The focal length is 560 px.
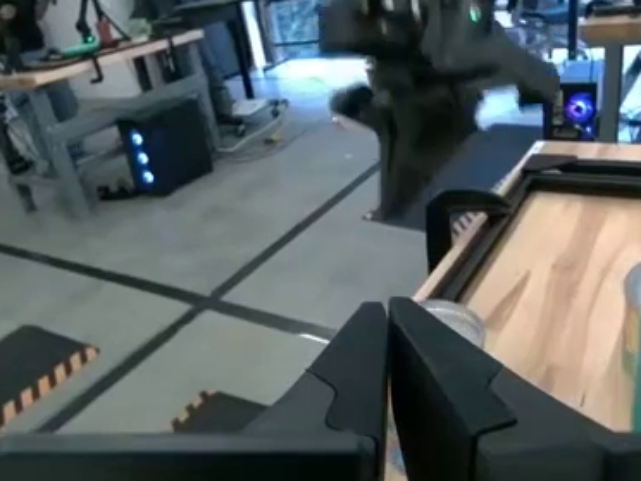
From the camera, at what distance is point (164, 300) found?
2290 mm

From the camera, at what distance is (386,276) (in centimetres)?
216.3

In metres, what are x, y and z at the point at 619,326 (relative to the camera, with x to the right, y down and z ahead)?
(0.249, 0.072, 0.460)

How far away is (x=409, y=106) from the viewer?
1.163ft

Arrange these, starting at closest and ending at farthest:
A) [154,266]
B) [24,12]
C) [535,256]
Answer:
[535,256] → [154,266] → [24,12]

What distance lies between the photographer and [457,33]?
30.2cm

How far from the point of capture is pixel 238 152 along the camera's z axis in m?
3.873

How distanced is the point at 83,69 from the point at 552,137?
2.395m

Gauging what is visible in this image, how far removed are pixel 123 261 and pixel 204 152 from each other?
1093 millimetres

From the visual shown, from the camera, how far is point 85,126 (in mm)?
3208

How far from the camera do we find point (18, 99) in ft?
10.673

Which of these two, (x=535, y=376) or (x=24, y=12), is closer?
(x=535, y=376)

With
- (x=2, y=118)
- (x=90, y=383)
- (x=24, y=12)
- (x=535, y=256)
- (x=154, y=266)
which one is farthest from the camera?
(x=2, y=118)

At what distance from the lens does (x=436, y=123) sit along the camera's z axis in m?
0.351

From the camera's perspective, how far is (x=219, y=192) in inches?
128.45

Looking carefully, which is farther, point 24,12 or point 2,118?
point 2,118

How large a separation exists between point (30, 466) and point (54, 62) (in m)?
3.375

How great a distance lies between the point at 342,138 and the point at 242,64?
1.451 m

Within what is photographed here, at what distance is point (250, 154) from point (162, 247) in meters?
1.250

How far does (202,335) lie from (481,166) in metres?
1.688

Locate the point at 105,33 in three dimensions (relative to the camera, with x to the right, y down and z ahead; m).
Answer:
(-1.317, -1.271, 3.400)

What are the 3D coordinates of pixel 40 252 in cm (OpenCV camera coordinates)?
(-146.1, 6.1, 292.9)
